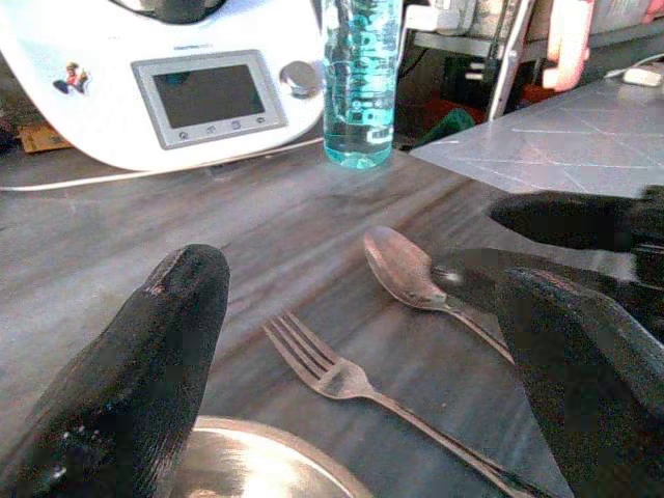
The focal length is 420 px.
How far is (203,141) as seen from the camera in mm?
382

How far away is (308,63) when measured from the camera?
0.436m

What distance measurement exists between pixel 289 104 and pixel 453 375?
0.319m

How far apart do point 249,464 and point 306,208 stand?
0.235 metres

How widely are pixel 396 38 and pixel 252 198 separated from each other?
18.8 cm

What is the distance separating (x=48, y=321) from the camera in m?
0.241

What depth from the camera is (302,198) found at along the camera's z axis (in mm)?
367

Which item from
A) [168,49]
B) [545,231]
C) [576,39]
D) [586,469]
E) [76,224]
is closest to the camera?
[586,469]

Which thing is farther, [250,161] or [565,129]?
[565,129]

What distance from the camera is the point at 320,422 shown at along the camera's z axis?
187 mm

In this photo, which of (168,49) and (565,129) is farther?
(565,129)

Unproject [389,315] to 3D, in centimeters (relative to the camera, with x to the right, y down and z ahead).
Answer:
(3.3, 4.0, 24.8)

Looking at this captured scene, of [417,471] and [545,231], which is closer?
[417,471]

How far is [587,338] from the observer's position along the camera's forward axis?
0.069 meters

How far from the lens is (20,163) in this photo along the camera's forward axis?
1.384ft

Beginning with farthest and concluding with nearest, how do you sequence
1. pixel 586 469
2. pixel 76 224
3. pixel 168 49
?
1. pixel 168 49
2. pixel 76 224
3. pixel 586 469

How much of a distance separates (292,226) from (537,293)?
25.7cm

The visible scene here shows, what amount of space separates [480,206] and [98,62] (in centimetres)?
35.0

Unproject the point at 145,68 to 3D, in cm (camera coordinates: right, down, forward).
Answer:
(-16.8, -15.9, 37.3)

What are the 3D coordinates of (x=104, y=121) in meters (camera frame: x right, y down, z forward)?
(-0.191, -0.105, 0.349)

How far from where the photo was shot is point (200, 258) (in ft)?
0.288

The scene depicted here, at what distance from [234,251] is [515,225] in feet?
0.604

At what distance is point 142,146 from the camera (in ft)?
1.174
